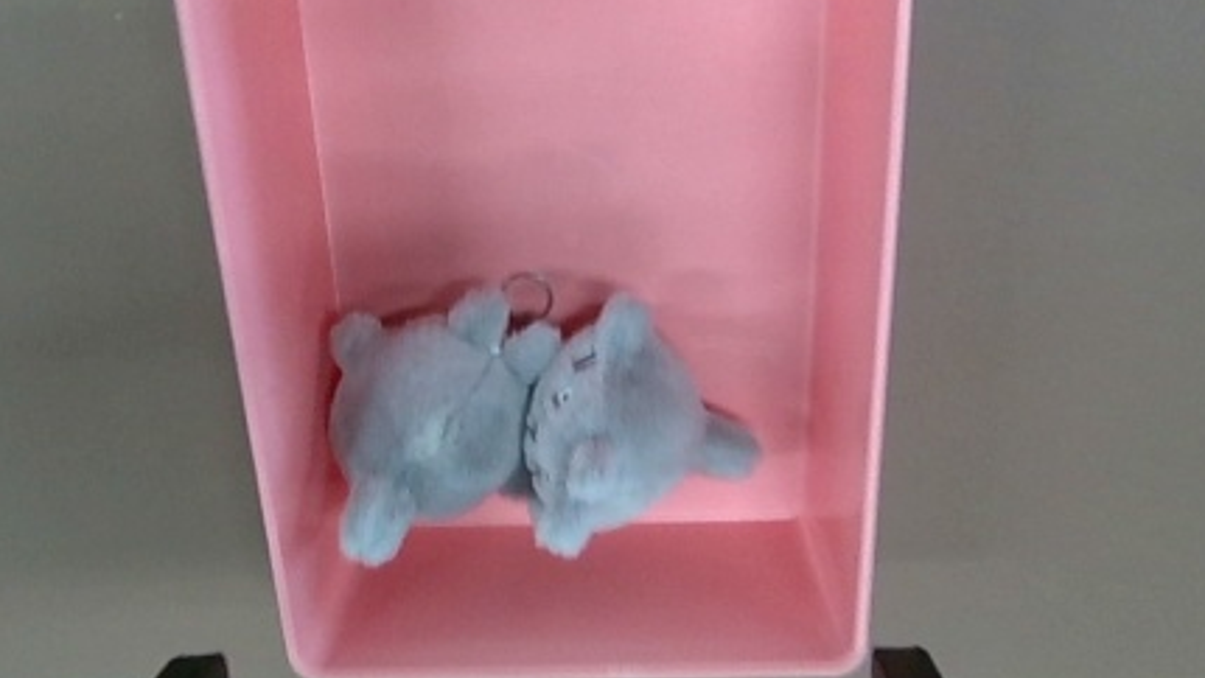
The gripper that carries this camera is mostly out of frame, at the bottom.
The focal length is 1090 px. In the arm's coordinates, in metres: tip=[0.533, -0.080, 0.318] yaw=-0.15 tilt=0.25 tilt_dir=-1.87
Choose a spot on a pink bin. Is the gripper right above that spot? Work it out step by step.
Pink bin: at (601, 79)
Going straight down, the gripper lands at: (617, 140)
Error right in the image ~ -0.007 m
Error up in the image ~ 0.026 m
Image right, in the arm's axes = (cos(yaw), sin(yaw)) = (cos(-0.15), sin(-0.15)) = (0.989, -0.149)
Image up, in the arm's axes = (-sin(yaw), cos(yaw)) = (0.149, 0.989)
Move = error right * image right + error up * image up = -0.007 * (0.989, -0.149) + 0.026 * (0.149, 0.989) = (-0.003, 0.027) m
Target = tip + move = (0.533, -0.080) + (-0.003, 0.027) = (0.530, -0.053) m
Distance to move = sqrt((-0.003)**2 + 0.027**2) = 0.027 m
Lined up (within 0.02 m)? 0.027 >= 0.02, so no
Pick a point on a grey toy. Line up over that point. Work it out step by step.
Grey toy: at (432, 393)
Going straight down, the gripper lands at: (617, 140)
Error right in the image ~ -0.076 m
Error up in the image ~ -0.092 m
Image right, in the arm's axes = (cos(yaw), sin(yaw)) = (cos(-0.15), sin(-0.15)) = (0.989, -0.149)
Image up, in the arm's axes = (-sin(yaw), cos(yaw)) = (0.149, 0.989)
Move = error right * image right + error up * image up = -0.076 * (0.989, -0.149) + (-0.092) * (0.149, 0.989) = (-0.089, -0.080) m
Target = tip + move = (0.533, -0.080) + (-0.089, -0.080) = (0.444, -0.160) m
Distance to move = sqrt((-0.089)**2 + (-0.080)**2) = 0.120 m
Lined up already (within 0.02 m)? 0.120 >= 0.02, so no
